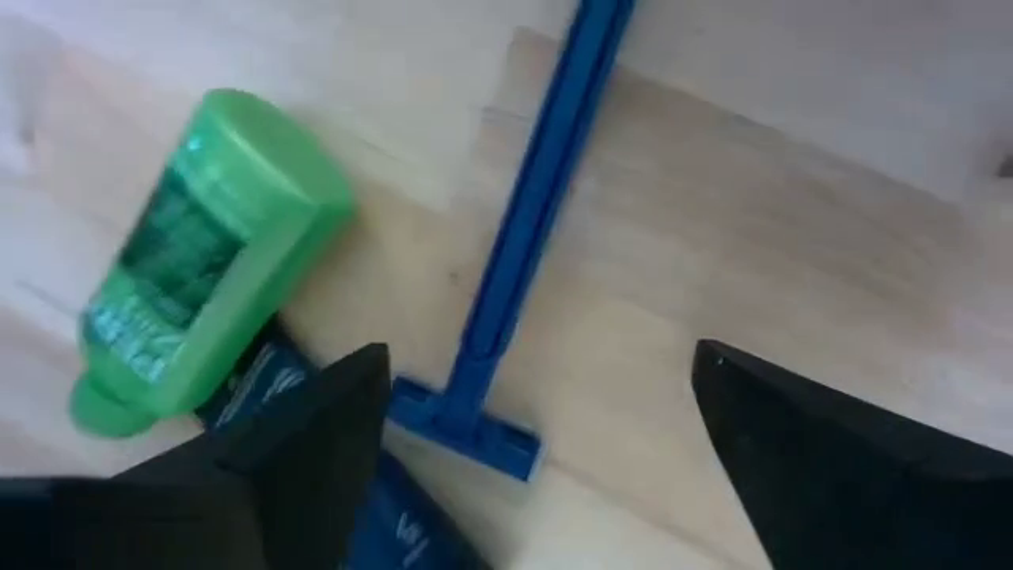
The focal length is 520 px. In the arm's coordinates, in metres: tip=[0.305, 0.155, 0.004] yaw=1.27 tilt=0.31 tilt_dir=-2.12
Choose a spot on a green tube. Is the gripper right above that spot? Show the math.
Green tube: at (192, 262)
Where the gripper would land: (563, 348)
Error right in the image ≈ -0.075 m
Error up in the image ≈ 0.022 m
Image right, in the arm's axes = (cos(yaw), sin(yaw)) = (cos(1.27), sin(1.27)) = (0.296, 0.955)
Image up, in the arm's axes = (-sin(yaw), cos(yaw)) = (-0.955, 0.296)
Move = error right * image right + error up * image up = -0.075 * (0.296, 0.955) + 0.022 * (-0.955, 0.296) = (-0.043, -0.065) m
New position = tip + move = (0.305, 0.155) + (-0.043, -0.065) = (0.262, 0.090) m
Length of the move = sqrt((-0.043)^2 + (-0.065)^2) = 0.078 m
Lined up (within 0.02 m)? 0.078 >= 0.02, so no
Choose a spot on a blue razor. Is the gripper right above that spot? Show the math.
Blue razor: at (515, 269)
Where the gripper would land: (563, 348)
Error right in the image ≈ -0.009 m
Error up in the image ≈ 0.021 m
Image right, in the arm's axes = (cos(yaw), sin(yaw)) = (cos(1.27), sin(1.27)) = (0.296, 0.955)
Image up, in the arm's axes = (-sin(yaw), cos(yaw)) = (-0.955, 0.296)
Move = error right * image right + error up * image up = -0.009 * (0.296, 0.955) + 0.021 * (-0.955, 0.296) = (-0.023, -0.002) m
New position = tip + move = (0.305, 0.155) + (-0.023, -0.002) = (0.282, 0.153) m
Length of the move = sqrt((-0.023)^2 + (-0.002)^2) = 0.023 m
Lined up (within 0.02 m)? 0.023 >= 0.02, so no
